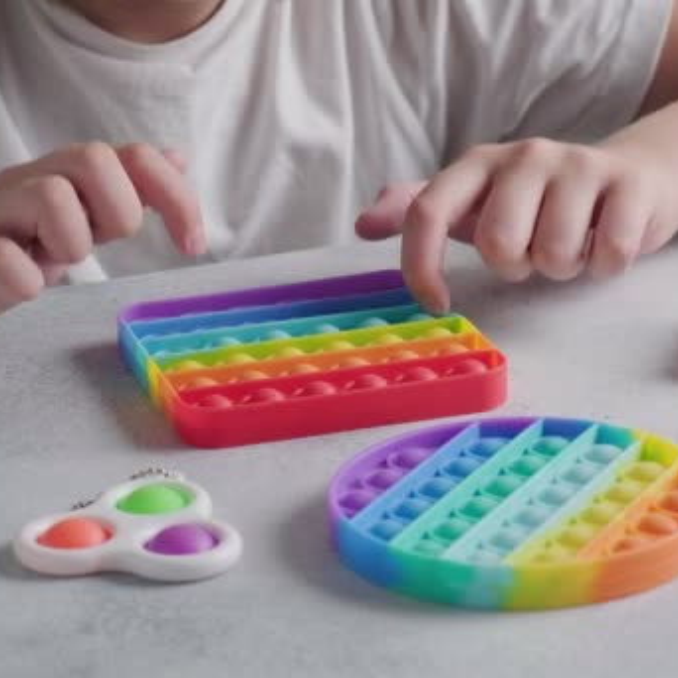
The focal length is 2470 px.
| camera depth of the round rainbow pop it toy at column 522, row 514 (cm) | 78 |
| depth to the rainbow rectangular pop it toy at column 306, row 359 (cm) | 89 |
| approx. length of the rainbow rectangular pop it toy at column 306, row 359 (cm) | 14 |
